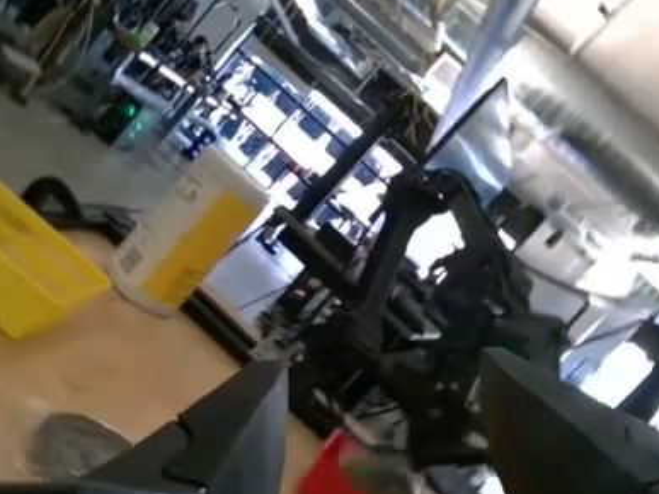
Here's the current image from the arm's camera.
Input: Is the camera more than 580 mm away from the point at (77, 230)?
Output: yes
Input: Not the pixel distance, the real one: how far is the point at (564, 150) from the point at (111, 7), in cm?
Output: 372.0 cm
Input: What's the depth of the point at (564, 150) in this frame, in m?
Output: 4.362 m
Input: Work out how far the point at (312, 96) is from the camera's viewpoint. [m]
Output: 5.015 m
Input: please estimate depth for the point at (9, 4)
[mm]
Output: 4161 mm
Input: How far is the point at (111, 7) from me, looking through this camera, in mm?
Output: 4364 mm
